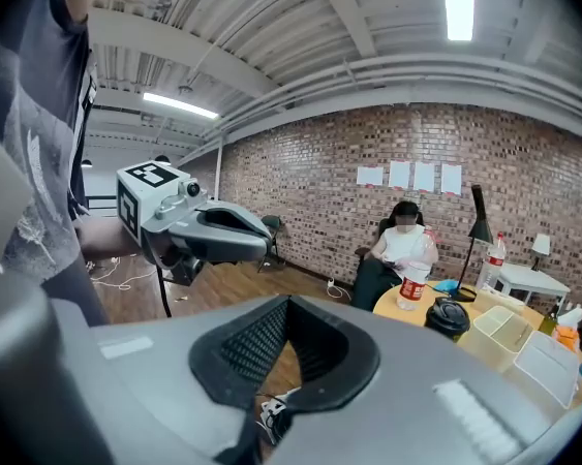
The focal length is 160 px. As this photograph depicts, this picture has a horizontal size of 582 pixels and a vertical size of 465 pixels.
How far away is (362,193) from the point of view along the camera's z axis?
166.8 centimetres

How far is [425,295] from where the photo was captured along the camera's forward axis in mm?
561

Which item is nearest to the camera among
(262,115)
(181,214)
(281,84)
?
(181,214)

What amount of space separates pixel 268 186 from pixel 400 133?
2.054 metres

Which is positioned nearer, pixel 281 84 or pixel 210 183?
pixel 281 84

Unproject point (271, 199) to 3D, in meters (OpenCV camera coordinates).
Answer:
(-0.331, -0.546, 2.564)

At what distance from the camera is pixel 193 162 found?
4.478 m

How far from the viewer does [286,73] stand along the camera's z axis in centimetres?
158.8

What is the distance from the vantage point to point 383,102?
4.290 feet

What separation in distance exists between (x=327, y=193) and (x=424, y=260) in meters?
1.618

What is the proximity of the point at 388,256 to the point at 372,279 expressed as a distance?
17.88 inches

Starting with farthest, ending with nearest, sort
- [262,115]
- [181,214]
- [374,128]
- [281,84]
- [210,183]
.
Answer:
1. [210,183]
2. [262,115]
3. [281,84]
4. [374,128]
5. [181,214]

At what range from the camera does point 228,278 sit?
6.393ft

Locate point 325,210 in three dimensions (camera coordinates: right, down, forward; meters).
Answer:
(0.447, -0.288, 1.995)

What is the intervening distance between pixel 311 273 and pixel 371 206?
4.082ft

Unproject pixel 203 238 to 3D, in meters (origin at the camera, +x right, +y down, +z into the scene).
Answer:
(-0.081, 0.006, 0.134)

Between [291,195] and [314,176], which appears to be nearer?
[314,176]

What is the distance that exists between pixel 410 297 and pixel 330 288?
1558 millimetres

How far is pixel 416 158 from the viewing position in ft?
4.091

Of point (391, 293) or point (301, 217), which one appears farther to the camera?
point (301, 217)

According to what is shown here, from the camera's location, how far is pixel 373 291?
904 mm

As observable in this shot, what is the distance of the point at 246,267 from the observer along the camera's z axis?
2329mm

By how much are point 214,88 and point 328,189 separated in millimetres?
2587
